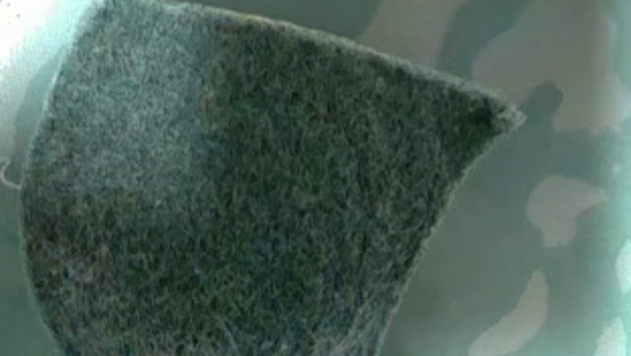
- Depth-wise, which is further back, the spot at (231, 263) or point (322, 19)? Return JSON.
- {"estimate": "point (322, 19)"}
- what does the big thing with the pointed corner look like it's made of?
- it looks like a fuzzy, fibrous material, something like felt or a scouring pad.
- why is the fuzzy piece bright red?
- it's not red, it's dark green-grey
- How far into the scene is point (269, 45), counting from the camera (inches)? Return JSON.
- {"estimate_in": 3.6}
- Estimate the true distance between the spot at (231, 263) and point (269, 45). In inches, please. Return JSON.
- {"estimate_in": 1.2}
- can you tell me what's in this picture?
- a close-up of a dark, fuzzy green-grey piece with a pointed corner and curved edges, against a paler greenish background with blotchy light patches.
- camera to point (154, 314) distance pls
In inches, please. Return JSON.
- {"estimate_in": 3.6}
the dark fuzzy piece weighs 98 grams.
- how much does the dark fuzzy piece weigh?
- it weighs 98 grams.
